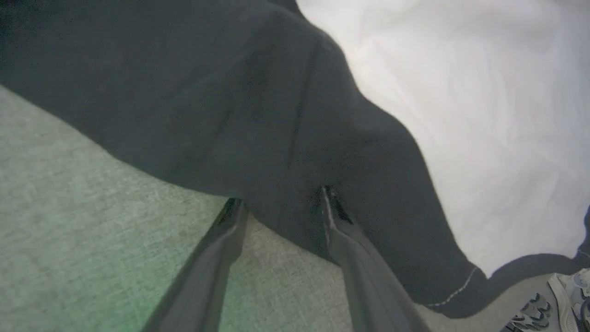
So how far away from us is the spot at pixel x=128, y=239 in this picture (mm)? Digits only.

81

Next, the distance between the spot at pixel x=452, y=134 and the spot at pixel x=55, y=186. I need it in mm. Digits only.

180

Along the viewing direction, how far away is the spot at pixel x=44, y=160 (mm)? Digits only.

76

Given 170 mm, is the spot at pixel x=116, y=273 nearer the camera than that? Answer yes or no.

Yes.

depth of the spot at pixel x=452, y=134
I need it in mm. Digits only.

125

